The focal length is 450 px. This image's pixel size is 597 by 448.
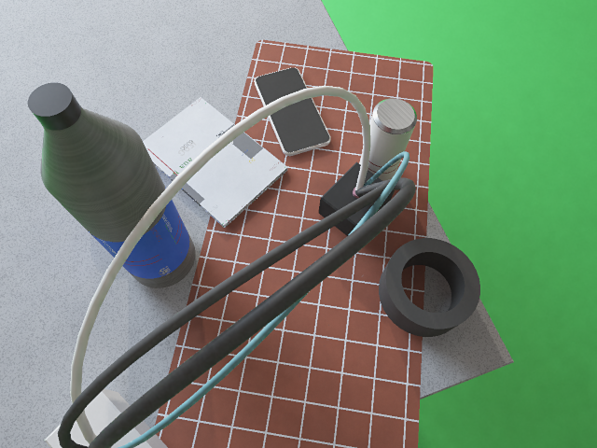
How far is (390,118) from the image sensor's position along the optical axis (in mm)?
536

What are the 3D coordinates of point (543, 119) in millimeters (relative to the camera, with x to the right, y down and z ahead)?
(826, -351, 1528)

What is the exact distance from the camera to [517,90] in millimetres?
1580

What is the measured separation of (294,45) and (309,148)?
213mm

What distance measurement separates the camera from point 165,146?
0.66 m

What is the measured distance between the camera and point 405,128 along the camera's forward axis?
1.741ft

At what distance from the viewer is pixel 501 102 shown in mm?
1556

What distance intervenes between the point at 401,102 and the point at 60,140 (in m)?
0.38

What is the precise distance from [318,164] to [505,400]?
0.88m

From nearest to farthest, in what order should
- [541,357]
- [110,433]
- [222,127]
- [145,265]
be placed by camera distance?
[110,433]
[145,265]
[222,127]
[541,357]

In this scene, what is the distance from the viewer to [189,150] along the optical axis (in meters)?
0.66

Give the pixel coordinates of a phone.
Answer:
(294,119)

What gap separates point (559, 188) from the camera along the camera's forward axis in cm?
141.8

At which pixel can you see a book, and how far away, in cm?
[224,172], 64.5 cm

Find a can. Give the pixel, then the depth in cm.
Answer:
(390, 134), 53.4 cm

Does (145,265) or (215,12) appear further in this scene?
(215,12)

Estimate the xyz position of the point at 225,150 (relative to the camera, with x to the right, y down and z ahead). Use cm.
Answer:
(-10.7, -10.7, 66.0)

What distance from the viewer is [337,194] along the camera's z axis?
590mm

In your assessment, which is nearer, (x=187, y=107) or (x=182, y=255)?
(x=182, y=255)

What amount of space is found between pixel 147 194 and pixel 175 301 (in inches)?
8.20
